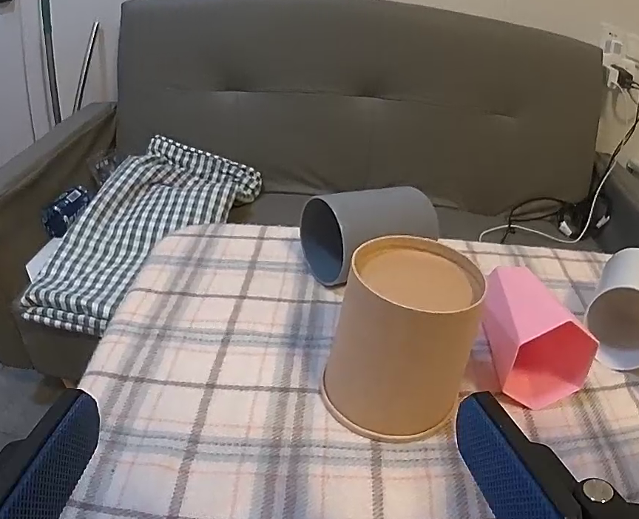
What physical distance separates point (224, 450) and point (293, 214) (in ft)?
2.353

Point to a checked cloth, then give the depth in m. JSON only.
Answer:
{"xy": [138, 213], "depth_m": 0.756}

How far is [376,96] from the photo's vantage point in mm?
930

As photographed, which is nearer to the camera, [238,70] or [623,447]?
[623,447]

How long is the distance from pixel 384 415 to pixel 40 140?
3.041 feet

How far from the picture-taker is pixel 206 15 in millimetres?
878

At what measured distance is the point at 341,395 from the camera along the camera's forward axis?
247 millimetres

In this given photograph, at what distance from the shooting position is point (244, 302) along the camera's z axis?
337 millimetres

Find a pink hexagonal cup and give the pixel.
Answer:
(538,342)

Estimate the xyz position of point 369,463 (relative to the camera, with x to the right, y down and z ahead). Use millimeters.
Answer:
(28, 109, 226)

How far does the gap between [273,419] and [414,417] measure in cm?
7.9

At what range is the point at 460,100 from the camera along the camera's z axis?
0.921 meters

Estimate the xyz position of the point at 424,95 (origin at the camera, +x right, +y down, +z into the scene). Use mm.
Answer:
(232, -354, 923)

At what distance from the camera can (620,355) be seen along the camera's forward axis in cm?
30.9

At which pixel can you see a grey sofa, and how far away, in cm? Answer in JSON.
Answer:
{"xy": [367, 109], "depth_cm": 94.0}

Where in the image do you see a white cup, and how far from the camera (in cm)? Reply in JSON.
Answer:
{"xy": [628, 309], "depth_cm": 31.5}

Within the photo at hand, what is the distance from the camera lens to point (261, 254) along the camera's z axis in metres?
0.398

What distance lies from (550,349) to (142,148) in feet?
3.135

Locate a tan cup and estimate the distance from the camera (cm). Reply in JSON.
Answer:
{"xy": [404, 338], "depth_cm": 21.1}

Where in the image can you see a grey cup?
[367,228]

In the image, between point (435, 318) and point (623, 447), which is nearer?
point (435, 318)

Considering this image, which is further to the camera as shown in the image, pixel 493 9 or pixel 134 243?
pixel 493 9

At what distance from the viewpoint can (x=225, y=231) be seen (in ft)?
1.403
